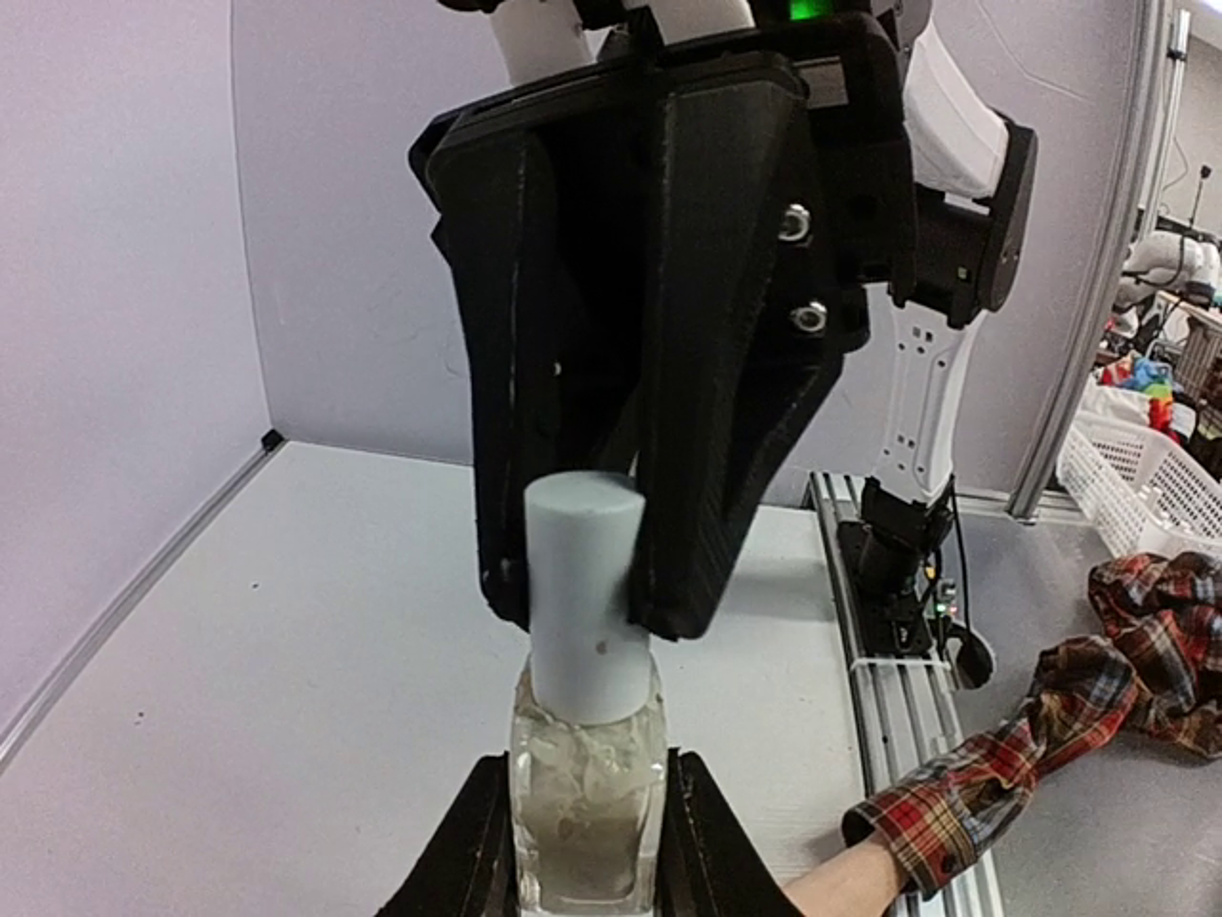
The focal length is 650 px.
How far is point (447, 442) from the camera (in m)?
0.838
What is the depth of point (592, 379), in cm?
12.7
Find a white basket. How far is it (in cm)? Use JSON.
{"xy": [1142, 516], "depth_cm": 59.2}
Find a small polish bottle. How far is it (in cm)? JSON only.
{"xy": [587, 746], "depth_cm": 8.0}
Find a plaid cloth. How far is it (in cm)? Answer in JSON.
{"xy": [1003, 768], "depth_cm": 38.0}
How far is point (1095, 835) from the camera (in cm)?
35.6
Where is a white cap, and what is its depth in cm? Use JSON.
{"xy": [592, 663], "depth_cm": 7.9}
